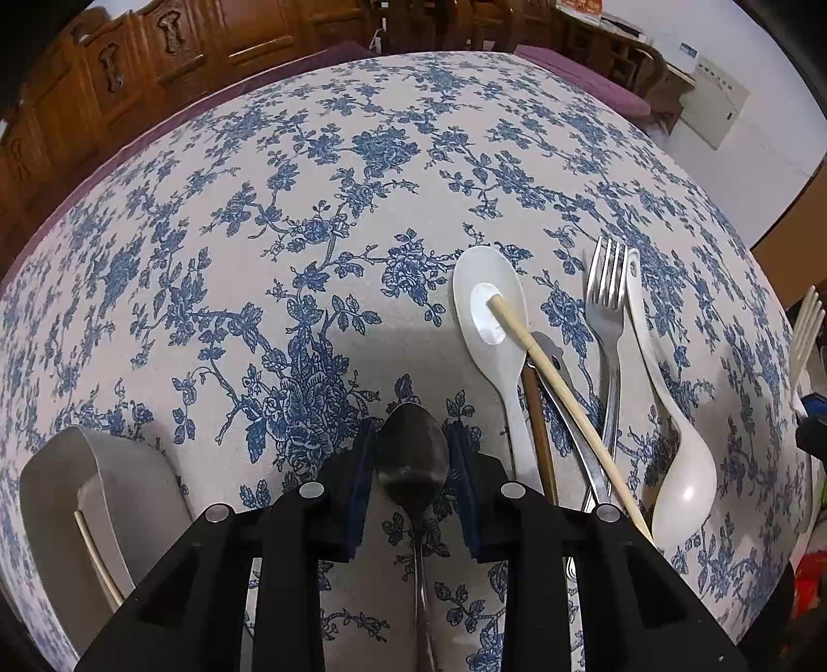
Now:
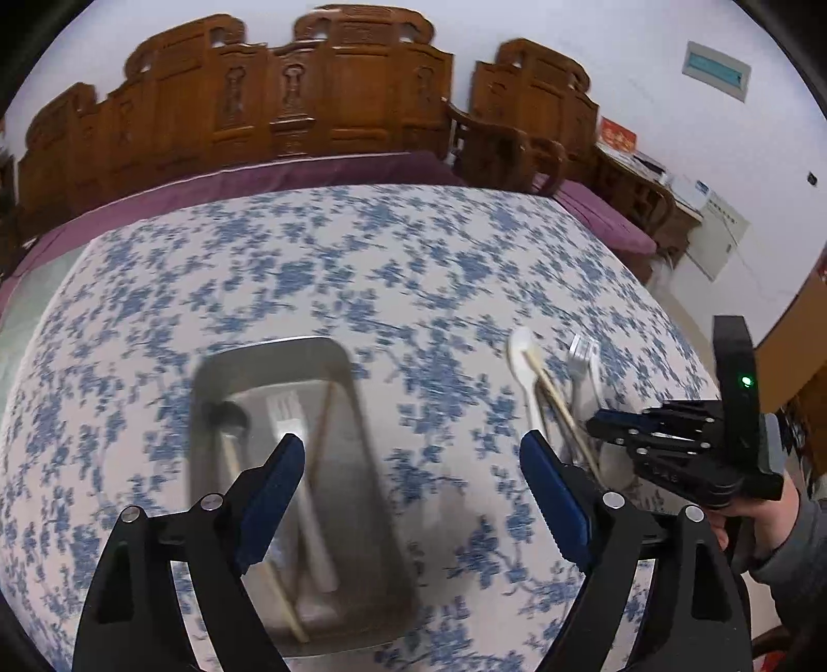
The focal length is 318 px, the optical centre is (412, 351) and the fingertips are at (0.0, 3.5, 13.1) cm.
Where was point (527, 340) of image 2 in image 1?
[495, 271]
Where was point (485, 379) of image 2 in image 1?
[407, 386]
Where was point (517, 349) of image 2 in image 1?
[473, 297]
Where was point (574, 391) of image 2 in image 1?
[604, 364]
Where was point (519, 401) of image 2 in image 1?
[490, 427]
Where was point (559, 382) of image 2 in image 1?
[573, 352]
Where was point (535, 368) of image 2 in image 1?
[516, 335]
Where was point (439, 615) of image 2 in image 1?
out of view
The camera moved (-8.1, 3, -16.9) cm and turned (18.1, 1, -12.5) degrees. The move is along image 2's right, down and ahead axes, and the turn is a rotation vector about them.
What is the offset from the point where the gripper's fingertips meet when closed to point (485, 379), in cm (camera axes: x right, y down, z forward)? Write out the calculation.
Match in image 1: (407, 386)
Lens distortion: small
Corrected for the turn = (407, 386) rotated by (-18.1, -1, 12.5) degrees = (381, 491)
Disparity in y = 491 - 379 = 112 px
Pixels from centre = 491 - 351 = 140 px
Depth = (focal length * move down - pixels from centre * move ahead) / disparity = (318 * 3 - 140 * (-16.9)) / 112 = (954 - (-2366)) / 112 = 3320 / 112 = 29.6 cm
Right of the camera = (x - centre x) * depth / focal length = (485 - 412) * 29.6 / 318 = 6.8 cm
Down from the camera = (y - centre y) * depth / focal length = (379 - 351) * 29.6 / 318 = 2.6 cm
Offset = (right, down, depth) - fingertips = (6.8, 2.6, 29.6) - (0.0, 3.5, 13.1) = (6.8, -0.9, 16.5) cm
Between the fingers? no
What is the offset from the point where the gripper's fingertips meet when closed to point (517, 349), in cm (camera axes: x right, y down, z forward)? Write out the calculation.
Match in image 1: (473, 297)
Lens distortion: small
Corrected for the turn = (473, 297) rotated by (-18.1, -1, 12.5) degrees = (467, 411)
Disparity in y = 411 - 349 = 62 px
Pixels from centre = 411 - 351 = 60 px
Depth = (focal length * move down - pixels from centre * move ahead) / disparity = (318 * 3 - 60 * (-16.9)) / 62 = (954 - (-1014)) / 62 = 1968 / 62 = 31.7 cm
Right of the camera: about 10.7 cm
Down from the camera: about -0.2 cm
Offset = (right, down, depth) - fingertips = (10.7, -0.2, 31.7) - (0.0, 3.5, 13.1) = (10.7, -3.7, 18.6) cm
Between the fingers? no
